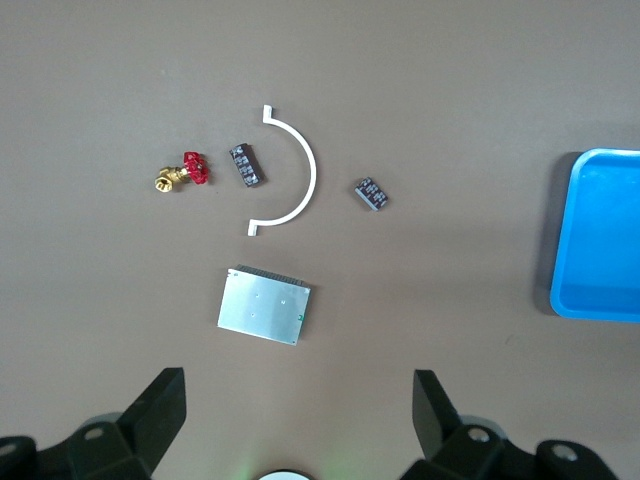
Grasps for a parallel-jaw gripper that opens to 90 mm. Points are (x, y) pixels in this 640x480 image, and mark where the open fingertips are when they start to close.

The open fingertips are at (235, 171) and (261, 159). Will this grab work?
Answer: Yes

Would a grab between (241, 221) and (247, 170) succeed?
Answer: No

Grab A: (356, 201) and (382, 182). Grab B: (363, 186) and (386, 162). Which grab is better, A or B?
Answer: A

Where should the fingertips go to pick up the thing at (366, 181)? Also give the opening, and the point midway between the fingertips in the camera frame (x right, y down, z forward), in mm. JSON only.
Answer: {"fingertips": [[358, 204], [382, 182]], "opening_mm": 50, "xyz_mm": [74, -78, 605]}

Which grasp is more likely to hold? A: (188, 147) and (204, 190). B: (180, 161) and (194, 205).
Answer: A

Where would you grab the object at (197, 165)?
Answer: [[185, 172], [212, 163]]

